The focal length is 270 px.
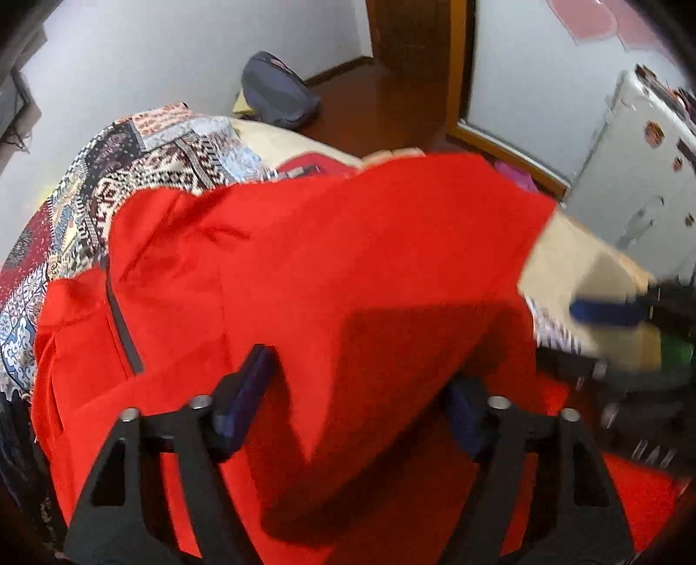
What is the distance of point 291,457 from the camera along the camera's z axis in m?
0.088

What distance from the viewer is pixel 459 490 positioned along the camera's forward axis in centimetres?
7.7

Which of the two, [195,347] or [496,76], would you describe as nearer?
[195,347]

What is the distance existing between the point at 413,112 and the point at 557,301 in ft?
3.997

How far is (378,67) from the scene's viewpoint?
136.0cm

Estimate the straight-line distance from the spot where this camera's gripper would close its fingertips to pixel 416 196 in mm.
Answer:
96

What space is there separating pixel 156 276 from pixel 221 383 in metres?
0.136

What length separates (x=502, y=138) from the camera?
756mm

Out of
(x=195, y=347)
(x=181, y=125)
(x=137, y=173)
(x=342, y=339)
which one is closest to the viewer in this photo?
(x=342, y=339)

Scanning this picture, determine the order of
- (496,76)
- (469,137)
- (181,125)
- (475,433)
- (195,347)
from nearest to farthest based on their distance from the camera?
1. (475,433)
2. (195,347)
3. (181,125)
4. (496,76)
5. (469,137)

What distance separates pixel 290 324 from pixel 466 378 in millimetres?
77

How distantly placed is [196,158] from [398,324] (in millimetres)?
329

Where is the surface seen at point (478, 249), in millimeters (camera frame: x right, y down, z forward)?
(70, -17, 130)

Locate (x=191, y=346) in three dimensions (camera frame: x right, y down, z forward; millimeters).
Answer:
(-93, 39, 135)

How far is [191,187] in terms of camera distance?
0.285 metres

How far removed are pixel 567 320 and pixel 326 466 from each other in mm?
156

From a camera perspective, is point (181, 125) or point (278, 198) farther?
point (181, 125)

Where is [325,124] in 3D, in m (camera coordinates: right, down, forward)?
(-0.102, -0.714, 1.062)

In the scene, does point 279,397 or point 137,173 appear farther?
point 137,173

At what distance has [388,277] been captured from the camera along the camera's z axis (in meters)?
0.122

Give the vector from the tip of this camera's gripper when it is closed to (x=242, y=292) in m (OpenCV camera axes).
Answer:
(-0.059, -0.028, 0.010)

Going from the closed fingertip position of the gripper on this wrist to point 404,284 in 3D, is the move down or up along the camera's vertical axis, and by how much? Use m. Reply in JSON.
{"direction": "up", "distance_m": 0.033}

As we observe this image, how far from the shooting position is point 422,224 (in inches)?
5.44

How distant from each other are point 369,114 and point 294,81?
1.284 ft

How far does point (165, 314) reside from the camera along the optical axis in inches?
5.80

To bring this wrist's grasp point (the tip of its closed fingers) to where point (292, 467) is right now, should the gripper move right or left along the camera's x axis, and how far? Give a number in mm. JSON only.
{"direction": "left", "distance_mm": 22}

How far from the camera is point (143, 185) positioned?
0.839 ft
